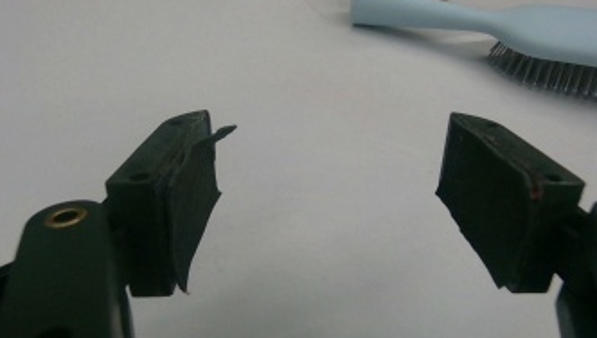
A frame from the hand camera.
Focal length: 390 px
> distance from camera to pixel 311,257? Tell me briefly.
It's about 15.6 cm away.
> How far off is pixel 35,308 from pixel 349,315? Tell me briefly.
Looks like 10.7 cm.
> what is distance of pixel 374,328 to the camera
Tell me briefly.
I'd say 13.8 cm.
